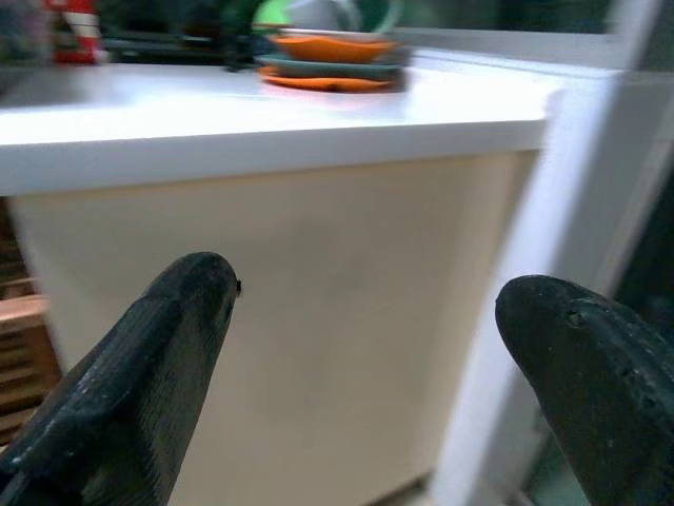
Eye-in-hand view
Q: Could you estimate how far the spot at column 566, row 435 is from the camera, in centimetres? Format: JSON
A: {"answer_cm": 7.8}
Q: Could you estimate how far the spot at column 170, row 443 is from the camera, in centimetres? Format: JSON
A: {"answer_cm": 6.8}
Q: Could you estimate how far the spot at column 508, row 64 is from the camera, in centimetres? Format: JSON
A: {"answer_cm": 67.9}
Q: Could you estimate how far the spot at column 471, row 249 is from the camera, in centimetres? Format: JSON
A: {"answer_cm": 55.7}
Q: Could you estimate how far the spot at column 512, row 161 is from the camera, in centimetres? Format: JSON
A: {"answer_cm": 50.6}
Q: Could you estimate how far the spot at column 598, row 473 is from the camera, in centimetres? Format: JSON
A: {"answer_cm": 7.0}
